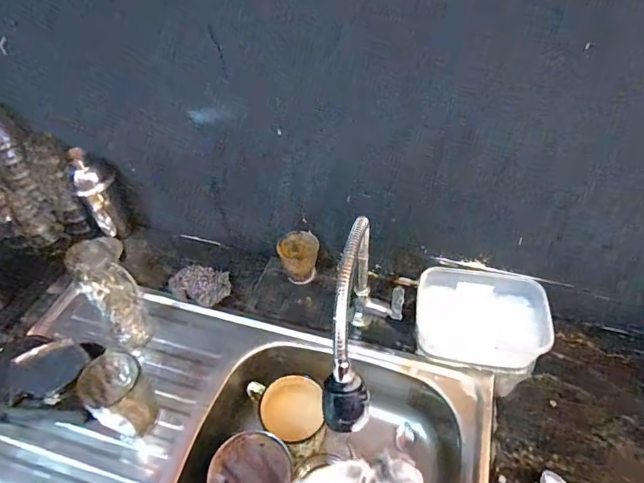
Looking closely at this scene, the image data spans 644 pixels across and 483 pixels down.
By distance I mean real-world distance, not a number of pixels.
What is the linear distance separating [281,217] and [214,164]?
0.501ft

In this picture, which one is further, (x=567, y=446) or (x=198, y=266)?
(x=198, y=266)

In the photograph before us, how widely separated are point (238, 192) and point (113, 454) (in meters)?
0.46

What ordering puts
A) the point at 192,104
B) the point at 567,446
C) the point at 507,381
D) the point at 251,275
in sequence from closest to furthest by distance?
1. the point at 567,446
2. the point at 507,381
3. the point at 192,104
4. the point at 251,275

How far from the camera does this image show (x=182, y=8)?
0.70 meters

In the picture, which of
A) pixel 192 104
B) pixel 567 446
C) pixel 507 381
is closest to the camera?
pixel 567 446

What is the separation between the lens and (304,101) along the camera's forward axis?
2.305 ft

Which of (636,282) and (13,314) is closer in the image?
(636,282)

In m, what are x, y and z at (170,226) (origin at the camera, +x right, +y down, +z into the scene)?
(-0.301, -0.029, 0.904)

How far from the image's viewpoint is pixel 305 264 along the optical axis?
781 mm

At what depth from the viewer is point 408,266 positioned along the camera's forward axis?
2.591ft

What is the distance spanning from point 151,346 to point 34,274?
0.947 ft

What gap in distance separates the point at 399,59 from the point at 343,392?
1.559 ft

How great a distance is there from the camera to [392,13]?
0.62 meters

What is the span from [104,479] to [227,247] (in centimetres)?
42.7

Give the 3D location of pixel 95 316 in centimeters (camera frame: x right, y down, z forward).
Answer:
(-40.7, 13.4, 82.4)

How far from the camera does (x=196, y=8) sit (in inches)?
26.83

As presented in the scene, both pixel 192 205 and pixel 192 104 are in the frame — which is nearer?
pixel 192 104

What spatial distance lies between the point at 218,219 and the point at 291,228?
0.15 meters

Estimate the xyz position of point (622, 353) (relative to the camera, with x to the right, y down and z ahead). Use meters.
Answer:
(0.488, 0.181, 0.705)

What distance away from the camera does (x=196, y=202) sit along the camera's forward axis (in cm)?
86.5

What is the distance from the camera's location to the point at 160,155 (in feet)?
2.75

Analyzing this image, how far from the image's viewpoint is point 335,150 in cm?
72.0
